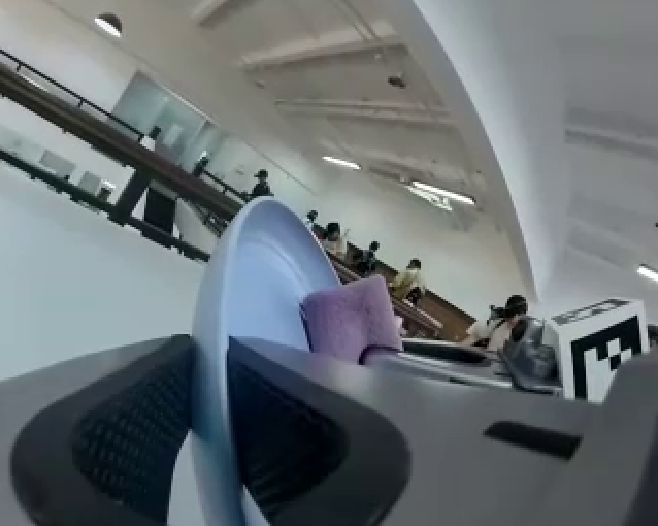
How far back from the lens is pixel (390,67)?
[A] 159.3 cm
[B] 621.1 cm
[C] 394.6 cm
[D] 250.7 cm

C

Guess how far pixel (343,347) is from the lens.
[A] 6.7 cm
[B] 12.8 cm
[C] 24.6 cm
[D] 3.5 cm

C

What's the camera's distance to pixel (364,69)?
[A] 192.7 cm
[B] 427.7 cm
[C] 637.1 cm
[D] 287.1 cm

B

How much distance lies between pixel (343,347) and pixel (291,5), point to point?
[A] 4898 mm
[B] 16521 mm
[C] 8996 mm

A

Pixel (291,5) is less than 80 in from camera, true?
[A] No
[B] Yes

A

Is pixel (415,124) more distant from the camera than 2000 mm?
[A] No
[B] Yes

B

